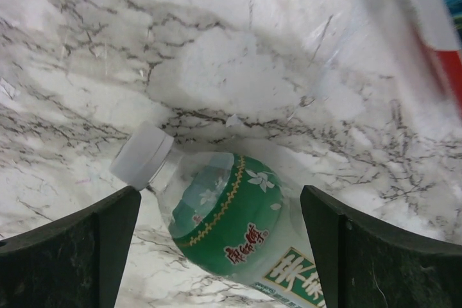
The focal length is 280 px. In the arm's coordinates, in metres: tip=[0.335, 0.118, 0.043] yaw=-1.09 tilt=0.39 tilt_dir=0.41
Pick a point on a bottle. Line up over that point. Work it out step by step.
Bottle: pixel (231, 215)
Going straight down, the gripper lands at: (218, 190)
Gap right in the image ≈ 0.006 m
Gap up in the image ≈ 0.008 m (measured parallel to the ground, though from here the point appears below the landing spot)
Image right, in the arm's axes = (cos(yaw), sin(yaw)) = (cos(-1.09), sin(-1.09)) = (0.462, -0.887)
Image up, in the arm's axes = (-sin(yaw), cos(yaw)) = (0.887, 0.462)
Move = gap right × image right + gap up × image up = 0.006 × (0.462, -0.887) + 0.008 × (0.887, 0.462) = (0.010, -0.002) m
Goal = tip + move = (0.335, 0.118) + (0.010, -0.002) = (0.345, 0.116) m
Distance to move = √(0.010² + (-0.002)²) = 0.010 m
Lined up already (within 0.02 m)? 0.010 < 0.02, so yes
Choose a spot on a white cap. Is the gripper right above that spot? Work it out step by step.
White cap: pixel (141, 156)
Going straight down, the gripper lands at: (218, 190)
Gap right in the image ≈ -0.036 m
Gap up in the image ≈ 0.024 m
Image right, in the arm's axes = (cos(yaw), sin(yaw)) = (cos(-1.09), sin(-1.09)) = (0.462, -0.887)
Image up, in the arm's axes = (-sin(yaw), cos(yaw)) = (0.887, 0.462)
Move = gap right × image right + gap up × image up = -0.036 × (0.462, -0.887) + 0.024 × (0.887, 0.462) = (0.005, 0.043) m
Goal = tip + move = (0.335, 0.118) + (0.005, 0.043) = (0.340, 0.161) m
Distance to move = √(0.005² + 0.043²) = 0.043 m
Lined up (within 0.02 m)? 0.043 ≥ 0.02, so no
